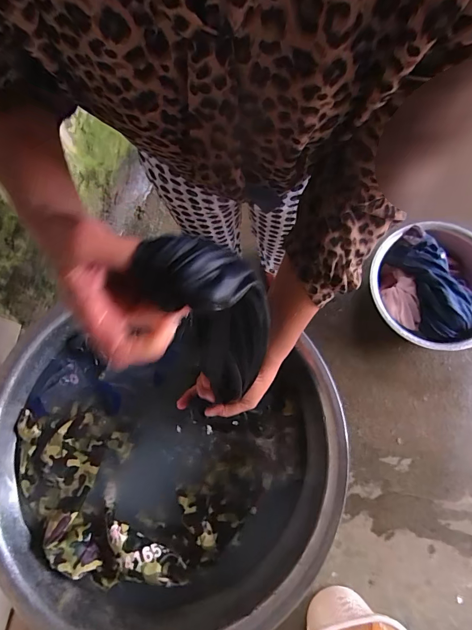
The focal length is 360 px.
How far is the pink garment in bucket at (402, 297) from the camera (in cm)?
116.1
